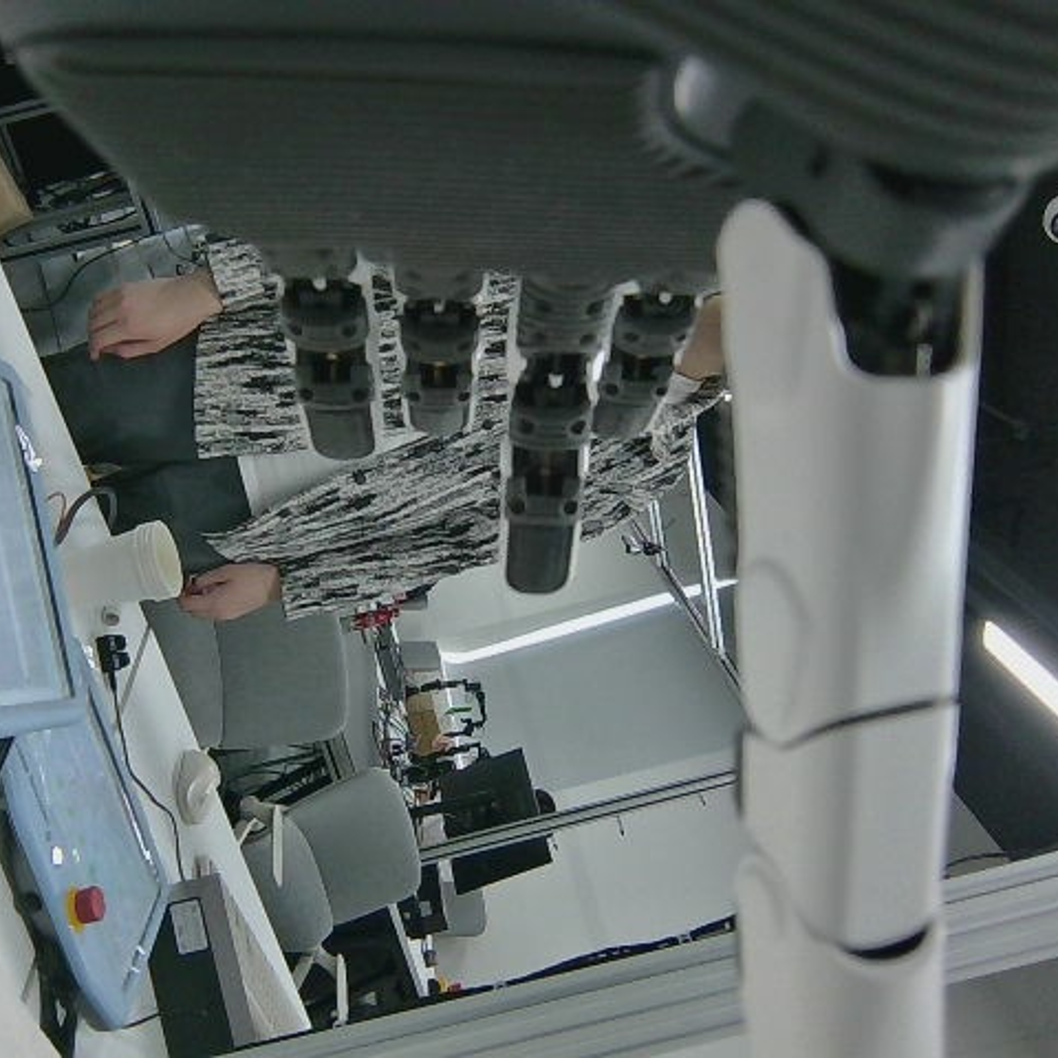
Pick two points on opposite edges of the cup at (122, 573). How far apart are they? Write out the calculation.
True span: about 7.0 cm
Edges: (115, 536), (128, 603)
Span in the image = sqrt((128 - 115)^2 + (603 - 536)^2) = 68 px
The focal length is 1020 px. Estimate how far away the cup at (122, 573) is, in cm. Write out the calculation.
Distance from the camera = focal length * true span / span in the image = 1020 * 7.0 / 68 = 105.0 cm
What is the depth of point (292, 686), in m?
2.069
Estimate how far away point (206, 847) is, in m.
1.329
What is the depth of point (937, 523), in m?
0.085
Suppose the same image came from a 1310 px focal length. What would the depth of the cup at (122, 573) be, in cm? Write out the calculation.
Distance from the camera = focal length * true span / span in the image = 1310 * 7.0 / 68 = 134.9 cm
